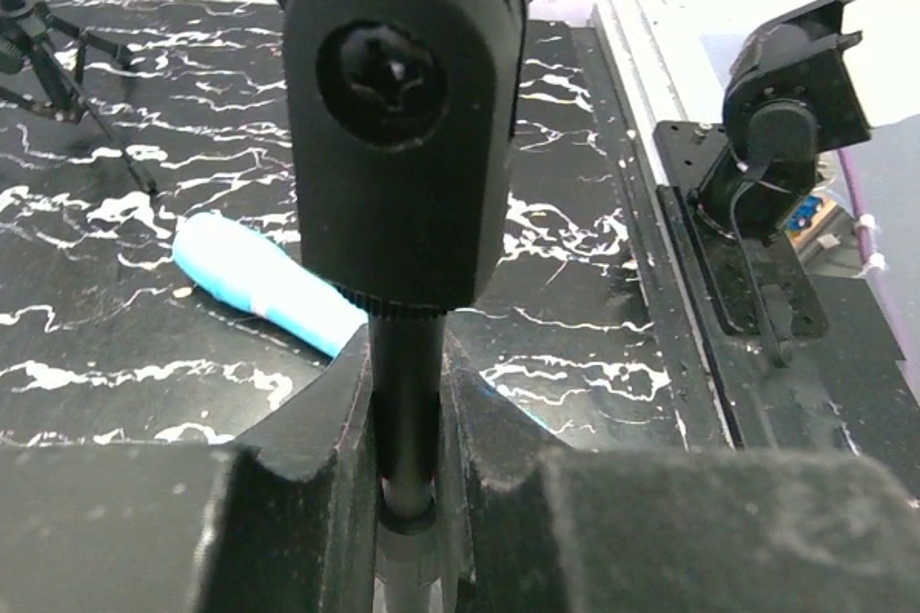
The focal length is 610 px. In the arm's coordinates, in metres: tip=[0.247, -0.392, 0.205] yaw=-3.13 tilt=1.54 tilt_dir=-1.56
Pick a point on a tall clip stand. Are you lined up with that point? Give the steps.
Tall clip stand: pixel (17, 42)
Where the gripper would land if it went straight down: (386, 537)
Offset right in the picture ≈ -0.240 m
Offset up in the picture ≈ 0.257 m
Picture right, in the arm's axes = (cos(yaw), sin(yaw)) = (cos(-3.13), sin(-3.13)) = (-1.000, -0.012)
Picture up, in the arm's axes = (-sin(yaw), cos(yaw)) = (0.012, -1.000)
Move = offset right × picture right + offset up × picture up = -0.240 × (-1.000, -0.012) + 0.257 × (0.012, -1.000) = (0.243, -0.254) m
Target = tip + move = (0.247, -0.392) + (0.243, -0.254) = (0.490, -0.646) m
Length of the move = √(0.243² + (-0.254)²) = 0.352 m
Lined up (within 0.02 m)? 0.352 ≥ 0.02, so no
